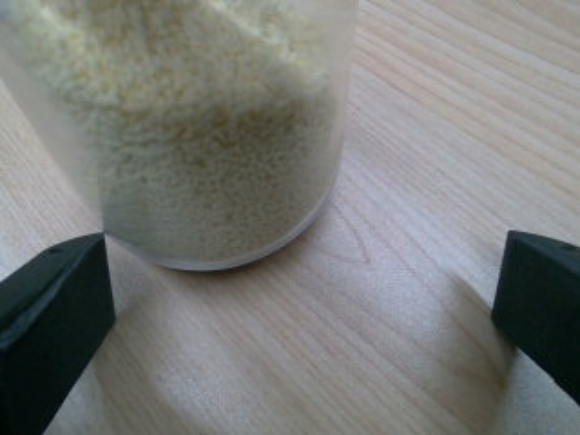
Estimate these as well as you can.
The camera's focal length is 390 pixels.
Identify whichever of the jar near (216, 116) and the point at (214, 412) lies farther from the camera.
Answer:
The point at (214, 412).
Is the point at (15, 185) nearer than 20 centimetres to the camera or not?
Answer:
Yep.
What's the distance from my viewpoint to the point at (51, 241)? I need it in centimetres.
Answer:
13.3 centimetres.
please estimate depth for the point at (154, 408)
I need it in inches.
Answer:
4.3 inches.
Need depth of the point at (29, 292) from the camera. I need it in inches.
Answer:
2.6 inches.
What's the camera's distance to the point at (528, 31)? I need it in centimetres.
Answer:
18.8 centimetres.
